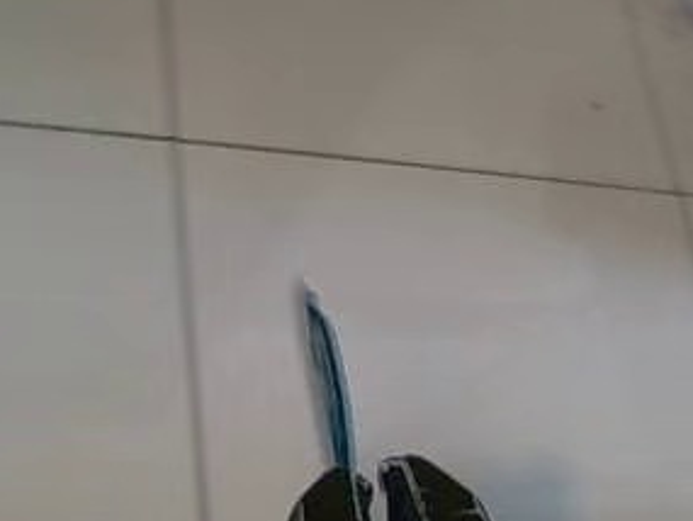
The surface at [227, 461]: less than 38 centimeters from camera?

nope

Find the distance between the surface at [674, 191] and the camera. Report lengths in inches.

42.4 inches

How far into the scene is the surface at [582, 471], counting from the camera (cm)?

88.1 centimeters

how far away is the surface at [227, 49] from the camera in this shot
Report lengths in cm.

92.0 centimeters

